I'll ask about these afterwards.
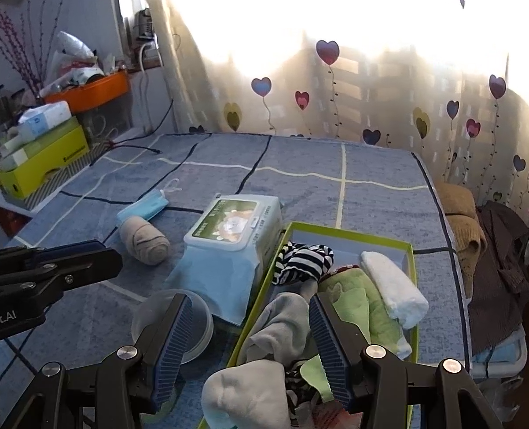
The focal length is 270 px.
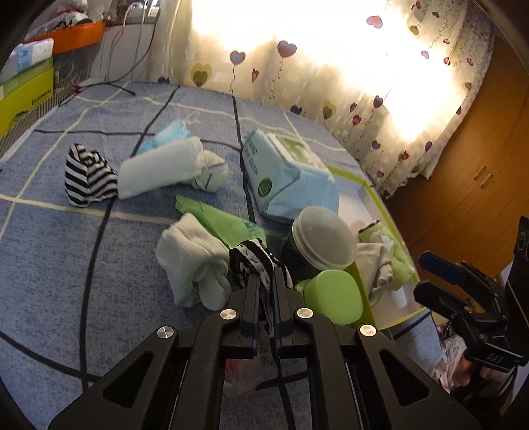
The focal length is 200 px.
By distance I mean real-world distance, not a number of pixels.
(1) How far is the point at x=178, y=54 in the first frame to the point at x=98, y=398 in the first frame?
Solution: Looks like 72.5 centimeters.
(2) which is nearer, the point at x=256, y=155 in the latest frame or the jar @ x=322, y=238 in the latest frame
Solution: The jar @ x=322, y=238 in the latest frame is in front.
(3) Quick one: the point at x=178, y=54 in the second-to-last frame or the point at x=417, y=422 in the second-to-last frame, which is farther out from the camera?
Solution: It's the point at x=178, y=54 in the second-to-last frame.
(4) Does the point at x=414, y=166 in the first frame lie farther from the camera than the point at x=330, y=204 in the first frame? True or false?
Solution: true
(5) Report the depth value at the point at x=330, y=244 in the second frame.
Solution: Roughly 17.9 centimeters from the viewpoint.
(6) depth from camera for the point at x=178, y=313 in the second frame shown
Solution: About 14.3 centimeters.
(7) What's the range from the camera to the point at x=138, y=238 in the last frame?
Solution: Approximately 16.6 centimeters.
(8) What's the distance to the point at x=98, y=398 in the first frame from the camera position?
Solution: Depth: 4.6 centimeters.
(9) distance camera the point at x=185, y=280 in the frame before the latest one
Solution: Its depth is about 24.7 centimeters.
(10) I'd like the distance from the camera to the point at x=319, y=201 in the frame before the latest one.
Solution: Around 41.0 centimeters.
